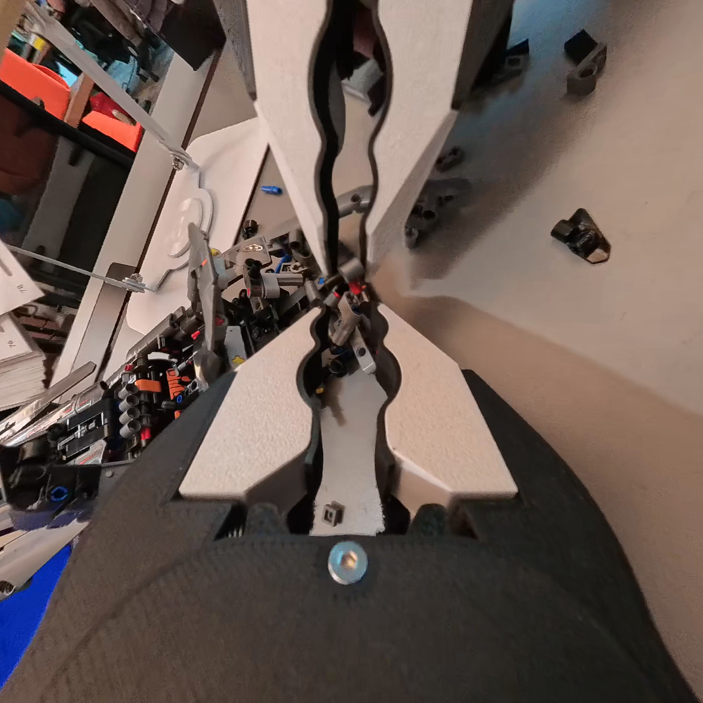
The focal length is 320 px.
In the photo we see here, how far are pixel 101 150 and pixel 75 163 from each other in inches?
3.47

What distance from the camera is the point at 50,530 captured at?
18.2 cm

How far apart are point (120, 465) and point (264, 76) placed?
167 millimetres

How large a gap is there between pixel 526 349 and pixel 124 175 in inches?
54.93

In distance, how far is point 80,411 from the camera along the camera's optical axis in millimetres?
192

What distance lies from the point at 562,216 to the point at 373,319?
0.304 feet

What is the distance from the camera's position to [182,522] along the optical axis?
5.9 centimetres

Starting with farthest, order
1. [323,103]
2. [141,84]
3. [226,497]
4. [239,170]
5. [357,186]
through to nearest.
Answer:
[141,84] > [239,170] > [357,186] > [323,103] > [226,497]

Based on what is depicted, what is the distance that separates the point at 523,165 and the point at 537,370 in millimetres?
97

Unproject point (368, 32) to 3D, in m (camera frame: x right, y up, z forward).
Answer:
(0.007, 0.126, 0.120)

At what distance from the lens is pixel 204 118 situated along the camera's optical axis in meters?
0.363

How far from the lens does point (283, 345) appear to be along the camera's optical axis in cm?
10.5

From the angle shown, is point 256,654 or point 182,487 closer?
point 256,654

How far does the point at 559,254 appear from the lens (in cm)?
13.2

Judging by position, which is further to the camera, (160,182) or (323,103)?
(160,182)

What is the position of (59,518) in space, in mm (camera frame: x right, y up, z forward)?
(-116, -66, 130)

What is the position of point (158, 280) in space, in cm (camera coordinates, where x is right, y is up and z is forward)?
(-19.6, 7.3, 32.1)

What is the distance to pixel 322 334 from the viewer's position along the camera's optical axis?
0.122m

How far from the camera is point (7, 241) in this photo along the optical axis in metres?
0.888

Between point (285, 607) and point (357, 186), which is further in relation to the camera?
point (357, 186)

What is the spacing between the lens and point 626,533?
0.106 meters

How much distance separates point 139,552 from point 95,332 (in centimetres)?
46.9

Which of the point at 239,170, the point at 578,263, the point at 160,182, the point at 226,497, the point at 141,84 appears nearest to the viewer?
the point at 226,497
